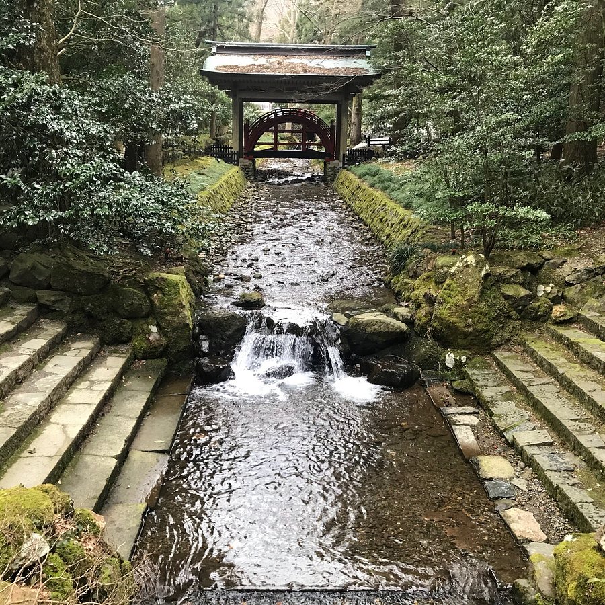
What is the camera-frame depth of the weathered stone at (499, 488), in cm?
516.8
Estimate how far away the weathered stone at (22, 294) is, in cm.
703.5
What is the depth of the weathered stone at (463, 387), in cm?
716.4
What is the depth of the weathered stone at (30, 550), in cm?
277.5
